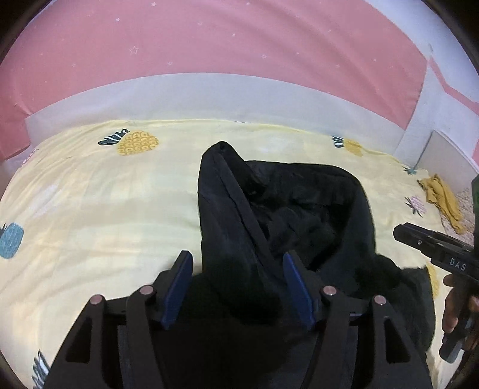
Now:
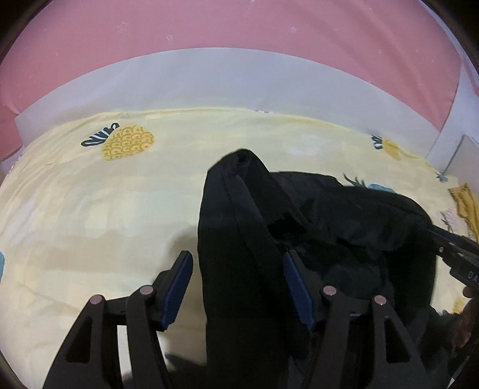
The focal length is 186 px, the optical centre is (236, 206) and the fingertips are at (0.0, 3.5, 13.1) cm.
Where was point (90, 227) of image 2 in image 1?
[115, 197]
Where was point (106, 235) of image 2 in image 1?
[128, 201]
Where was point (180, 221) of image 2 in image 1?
[184, 192]
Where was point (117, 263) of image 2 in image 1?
[139, 218]
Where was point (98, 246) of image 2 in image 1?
[123, 209]
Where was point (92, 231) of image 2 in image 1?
[117, 199]
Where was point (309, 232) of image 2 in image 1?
[267, 193]
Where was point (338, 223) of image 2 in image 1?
[288, 188]
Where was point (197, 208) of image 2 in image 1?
[195, 184]
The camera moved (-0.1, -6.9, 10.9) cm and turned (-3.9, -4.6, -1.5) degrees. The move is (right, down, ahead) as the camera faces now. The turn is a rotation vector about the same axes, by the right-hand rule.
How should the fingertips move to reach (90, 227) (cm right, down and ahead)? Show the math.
In image 1: (115, 197)
Lens distortion: too large to triangulate
Depth ≈ 19.0 cm
Right of the camera ≈ -19.6 cm
Down from the camera ≈ 2.8 cm
From the fingertips = (right, down, depth) − fingertips = (-19.6, 2.8, 19.0) − (0.0, 3.5, 13.1) = (-19.6, -0.7, 5.9) cm
Between the fingers? no
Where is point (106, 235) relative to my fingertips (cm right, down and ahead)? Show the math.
In image 1: (128, 201)
Lens distortion: too large to triangulate
Depth ≈ 19.0 cm
Right of the camera ≈ -16.5 cm
Down from the camera ≈ 3.6 cm
From the fingertips = (right, down, depth) − fingertips = (-16.5, 3.6, 19.0) − (0.0, 3.5, 13.1) = (-16.5, 0.1, 5.9) cm
Between the fingers? no
